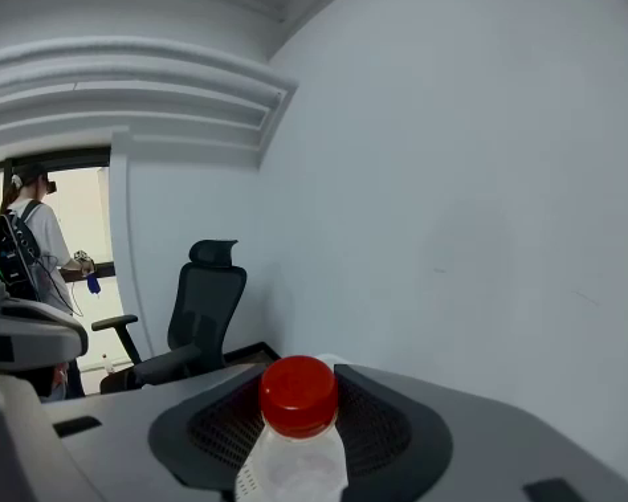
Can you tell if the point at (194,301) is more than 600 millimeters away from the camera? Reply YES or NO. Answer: YES.
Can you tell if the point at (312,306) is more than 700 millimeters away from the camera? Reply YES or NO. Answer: YES.
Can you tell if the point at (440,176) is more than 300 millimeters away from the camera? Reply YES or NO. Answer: YES.
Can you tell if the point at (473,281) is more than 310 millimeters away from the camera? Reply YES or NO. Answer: YES.
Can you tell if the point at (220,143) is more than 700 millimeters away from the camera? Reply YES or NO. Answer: YES.
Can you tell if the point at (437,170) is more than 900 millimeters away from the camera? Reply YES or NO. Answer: NO.
